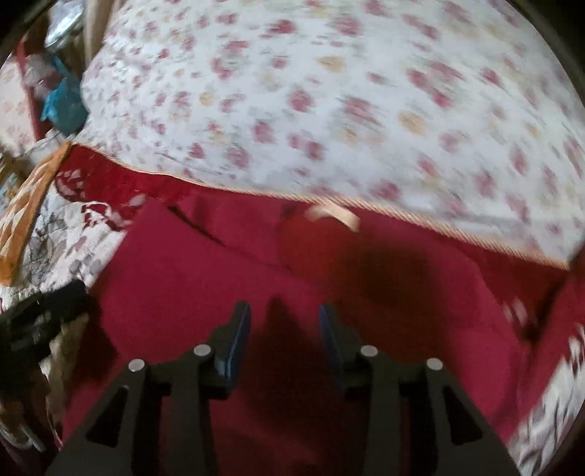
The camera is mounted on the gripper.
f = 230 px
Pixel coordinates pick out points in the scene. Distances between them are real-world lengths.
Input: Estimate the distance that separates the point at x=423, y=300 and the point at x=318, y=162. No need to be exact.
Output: Approx. 17 centimetres.
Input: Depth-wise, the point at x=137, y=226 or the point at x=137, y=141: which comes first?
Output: The point at x=137, y=226.
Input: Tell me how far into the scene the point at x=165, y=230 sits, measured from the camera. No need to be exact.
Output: Approx. 20 centimetres.
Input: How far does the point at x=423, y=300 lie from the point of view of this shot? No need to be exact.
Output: Approx. 13 centimetres.
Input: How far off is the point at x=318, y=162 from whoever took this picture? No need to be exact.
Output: Approx. 23 centimetres.
